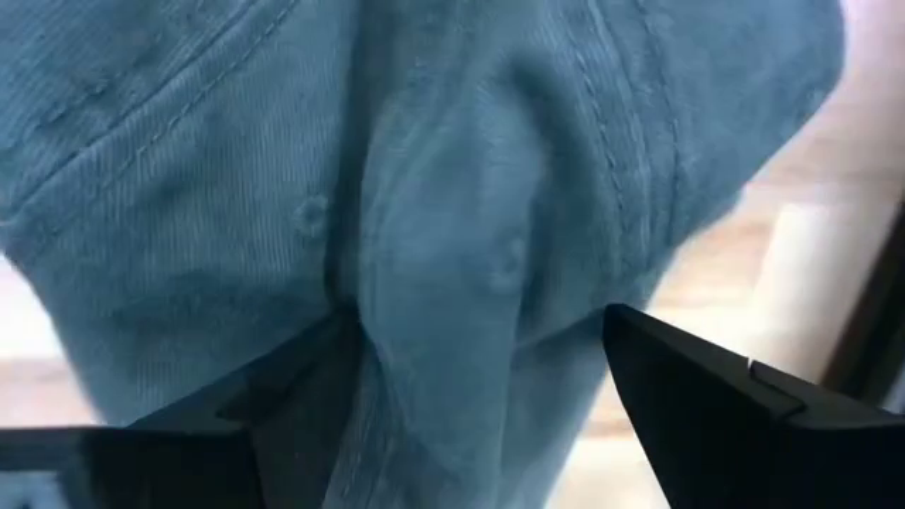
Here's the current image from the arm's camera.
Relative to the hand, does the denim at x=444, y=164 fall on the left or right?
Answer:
left
